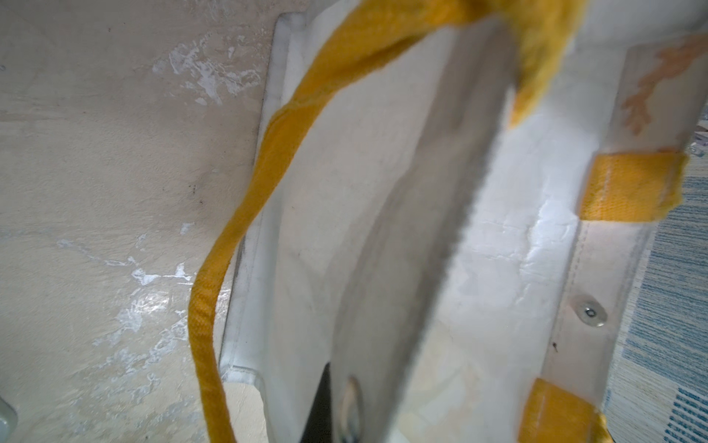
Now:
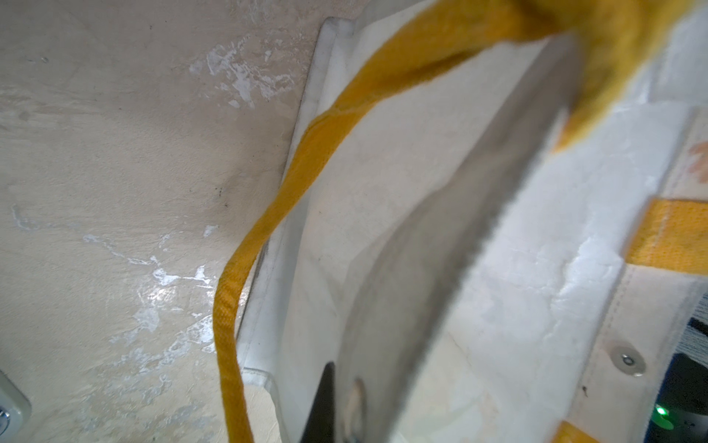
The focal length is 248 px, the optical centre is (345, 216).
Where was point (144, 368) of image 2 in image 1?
[130, 368]
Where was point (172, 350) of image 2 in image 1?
[157, 349]
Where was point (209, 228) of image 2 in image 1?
[186, 226]
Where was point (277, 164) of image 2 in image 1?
[249, 158]
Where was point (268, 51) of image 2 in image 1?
[231, 48]
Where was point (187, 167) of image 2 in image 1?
[158, 167]
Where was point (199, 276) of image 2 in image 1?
[179, 273]
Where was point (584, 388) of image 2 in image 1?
[554, 344]
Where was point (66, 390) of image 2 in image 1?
[52, 395]
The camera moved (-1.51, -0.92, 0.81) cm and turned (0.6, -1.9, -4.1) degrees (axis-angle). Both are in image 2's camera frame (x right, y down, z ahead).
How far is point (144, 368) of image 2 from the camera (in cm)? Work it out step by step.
Match in image 1: (130, 368)
Lens distortion: small, but non-square pixels can throw off triangulation
Estimated depth ≈ 21.0 cm
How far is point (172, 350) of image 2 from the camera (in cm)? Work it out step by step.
Match in image 1: (157, 349)
Lens distortion: small, but non-square pixels can throw off triangulation
Estimated depth ≈ 21.6 cm
